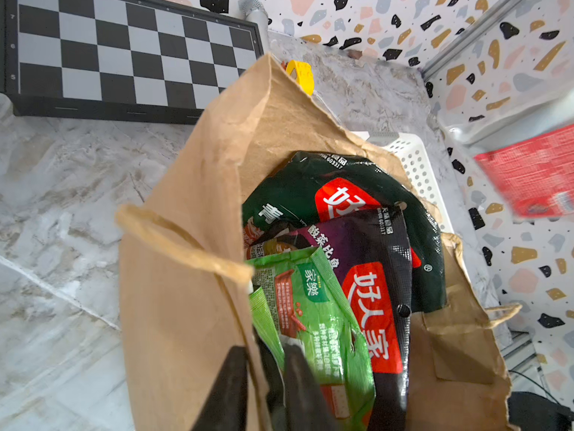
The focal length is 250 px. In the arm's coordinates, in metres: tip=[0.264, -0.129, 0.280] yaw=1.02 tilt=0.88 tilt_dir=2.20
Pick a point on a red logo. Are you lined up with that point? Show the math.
Red logo: at (365, 280)
Where the gripper would land if lowered straight down: (268, 357)
Error right in the picture: about 0.113 m
Error up in the picture: about 0.035 m
Picture right, in the arm's axes = (cos(yaw), sin(yaw)) = (cos(1.02), sin(1.02)) = (0.523, 0.852)
Picture up, in the arm's axes = (-sin(yaw), cos(yaw)) = (-0.852, 0.523)
Move = error right * picture right + error up * picture up = 0.113 * (0.523, 0.852) + 0.035 * (-0.852, 0.523) = (0.029, 0.115) m
Goal = tip + move = (0.264, -0.129) + (0.029, 0.115) = (0.293, -0.014) m
Distance to move = sqrt(0.029^2 + 0.115^2) = 0.119 m
Lined up (within 0.02 m)? 0.119 >= 0.02, so no
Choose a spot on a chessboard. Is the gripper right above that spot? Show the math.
Chessboard: at (106, 53)
Where the gripper would land if lowered straight down: (268, 357)
Error right in the picture: about -0.134 m
Error up in the picture: about 0.316 m
Picture right, in the arm's axes = (cos(yaw), sin(yaw)) = (cos(1.02), sin(1.02)) = (0.523, 0.852)
Picture up, in the arm's axes = (-sin(yaw), cos(yaw)) = (-0.852, 0.523)
Move = error right * picture right + error up * picture up = -0.134 * (0.523, 0.852) + 0.316 * (-0.852, 0.523) = (-0.339, 0.051) m
Goal = tip + move = (0.264, -0.129) + (-0.339, 0.051) = (-0.075, -0.078) m
Distance to move = sqrt((-0.339)^2 + 0.051^2) = 0.343 m
Lined up (within 0.02 m)? 0.343 >= 0.02, so no
